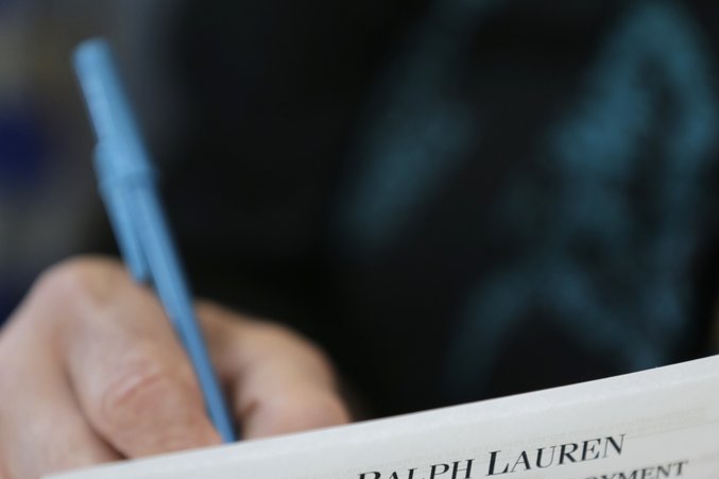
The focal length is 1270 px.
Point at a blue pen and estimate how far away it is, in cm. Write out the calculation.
Pixel: (140, 211)
Edges: (83, 43), (226, 441)
Span in the image = √((226 - 83)² + (441 - 43)²) = 423 px
Real span ≈ 9.7 cm
Depth = focal length × real span / span in the image = 1270 × 9.7 / 423 = 29.1 cm
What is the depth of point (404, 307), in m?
0.42
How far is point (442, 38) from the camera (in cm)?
42.6
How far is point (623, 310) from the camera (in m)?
0.39
